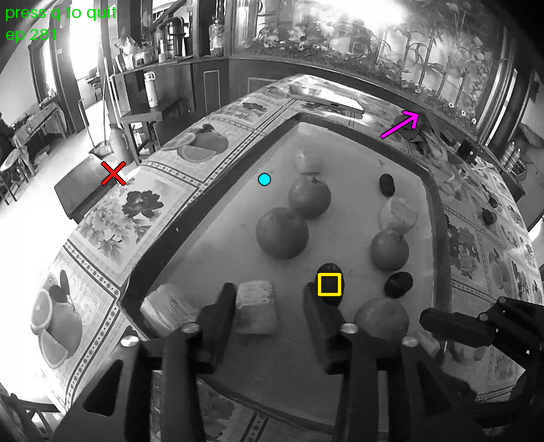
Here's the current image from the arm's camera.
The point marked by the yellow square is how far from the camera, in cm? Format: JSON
{"answer_cm": 11.8}
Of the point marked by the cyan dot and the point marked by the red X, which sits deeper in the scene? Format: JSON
{"answer": "point marked by the red X"}
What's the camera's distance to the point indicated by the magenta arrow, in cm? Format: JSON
{"answer_cm": 33.6}
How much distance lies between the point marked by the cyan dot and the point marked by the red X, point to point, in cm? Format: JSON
{"answer_cm": 72.0}
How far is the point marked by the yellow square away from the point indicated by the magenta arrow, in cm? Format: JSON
{"answer_cm": 48.5}
